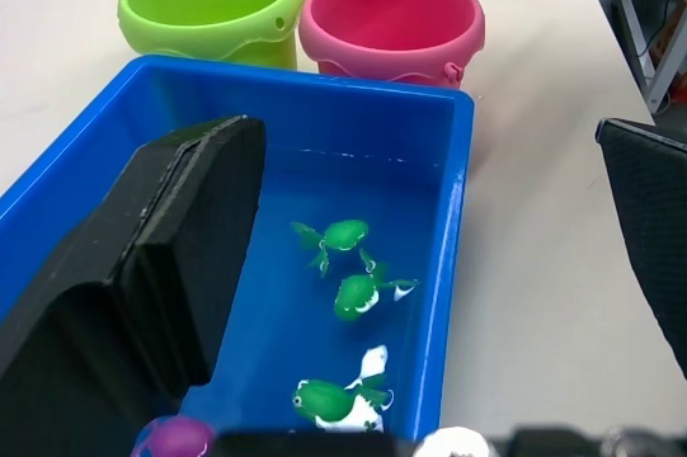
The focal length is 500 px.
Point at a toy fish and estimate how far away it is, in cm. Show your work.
Location: (354, 406)
Opposite edges: (292, 400), (378, 388)
Apparent span = √((378 − 292)² + (400 − 388)²) = 87 px
Actual span ≈ 3.6 cm
Depth = focal length × actual span ÷ apparent span = 500 × 3.6 ÷ 87 = 20.7 cm
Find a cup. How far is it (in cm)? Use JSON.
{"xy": [202, 0], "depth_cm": 36.3}
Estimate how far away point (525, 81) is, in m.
0.426
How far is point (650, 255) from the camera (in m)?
0.082
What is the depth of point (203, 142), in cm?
7.4
